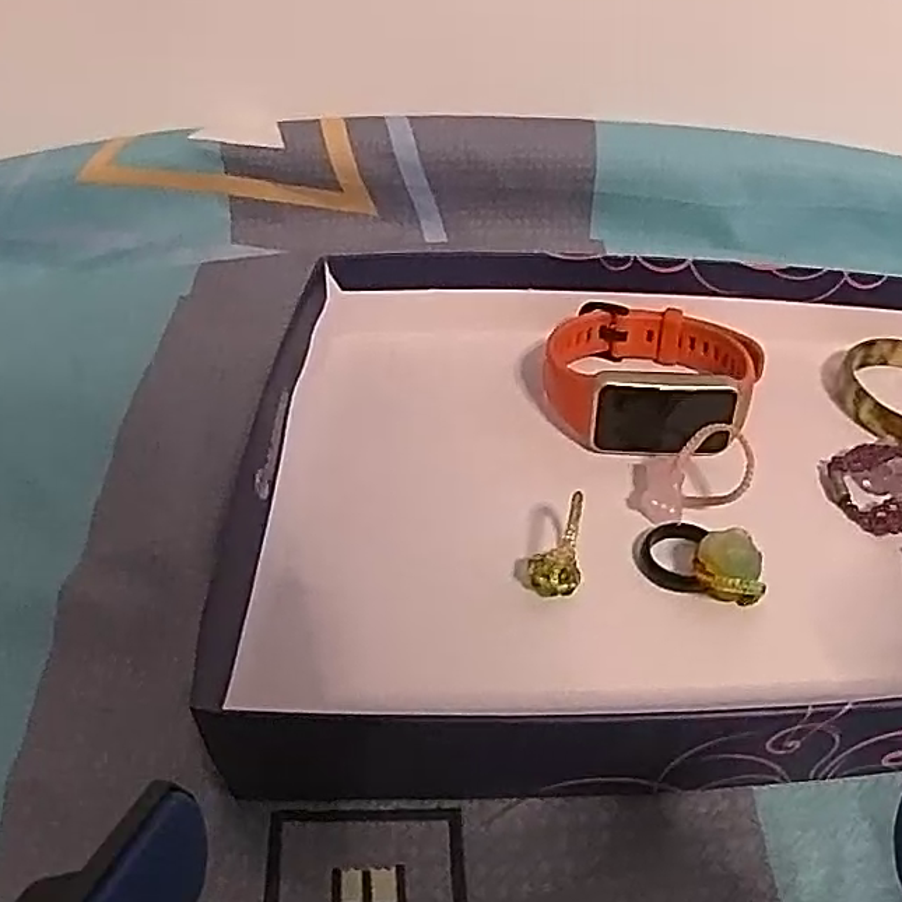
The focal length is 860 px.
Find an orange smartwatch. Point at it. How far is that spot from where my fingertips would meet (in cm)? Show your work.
Where the fingertips would meet: pixel (546, 767), depth ≈ 13.1 cm
Orange smartwatch: pixel (645, 407), depth ≈ 24.2 cm
Ahead = object depth − fingertip depth = 24.2 − 13.1 = 11.1 cm
Right of the fingertips ≈ 2.8 cm
Down from the fingertips ≈ -7.3 cm
Straight-line distance = √(ahead² + right² + down²) = √(11.1² + 2.8² + (-7.3)²) = 13.6 cm
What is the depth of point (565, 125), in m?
0.356
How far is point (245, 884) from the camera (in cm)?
15.3
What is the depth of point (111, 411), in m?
0.258
